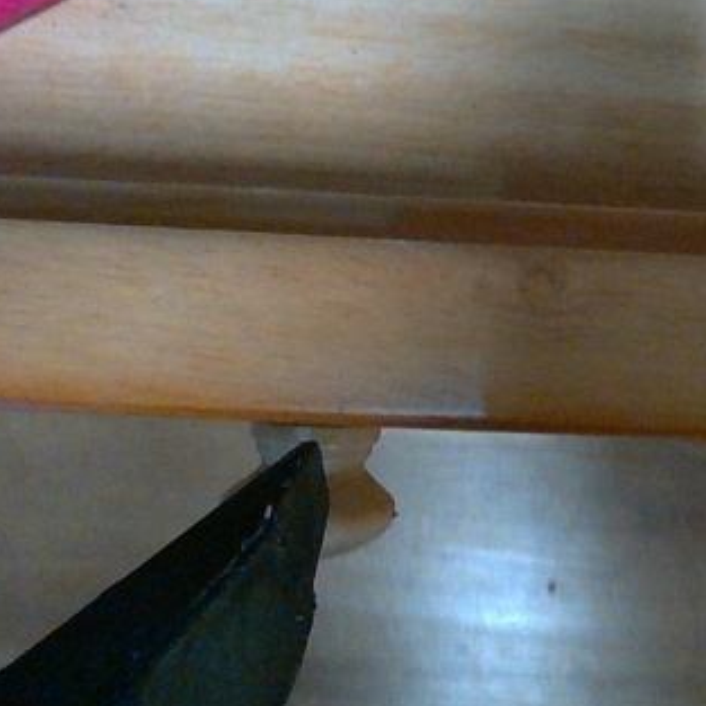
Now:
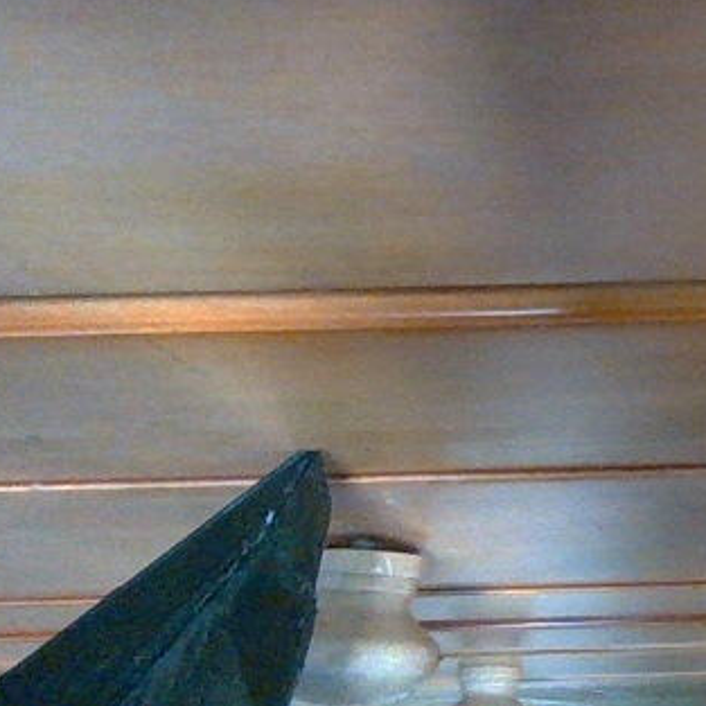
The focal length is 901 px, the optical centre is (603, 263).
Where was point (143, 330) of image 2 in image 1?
out of view
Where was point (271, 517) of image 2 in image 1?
on the gripper
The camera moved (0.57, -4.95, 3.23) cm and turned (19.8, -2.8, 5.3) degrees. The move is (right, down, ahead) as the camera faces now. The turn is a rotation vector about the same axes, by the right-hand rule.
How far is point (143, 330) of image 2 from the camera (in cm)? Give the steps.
Match in image 1: out of view, so can't triangulate
Estimated depth ~ 7.5 cm
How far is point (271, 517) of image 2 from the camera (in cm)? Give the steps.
Match in image 1: it moves with the camera, so can't triangulate
Estimated depth ~ 8.1 cm
